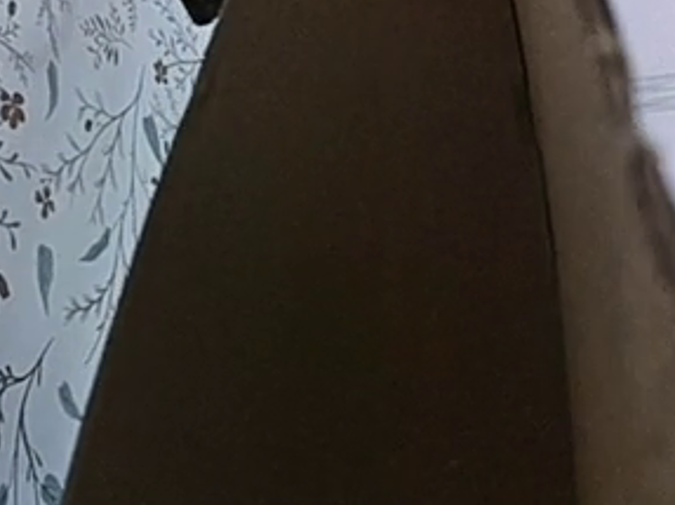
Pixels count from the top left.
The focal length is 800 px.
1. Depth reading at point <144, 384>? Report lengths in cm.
8.0 cm
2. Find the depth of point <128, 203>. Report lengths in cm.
43.0 cm
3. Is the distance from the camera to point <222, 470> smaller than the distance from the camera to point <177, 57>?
yes
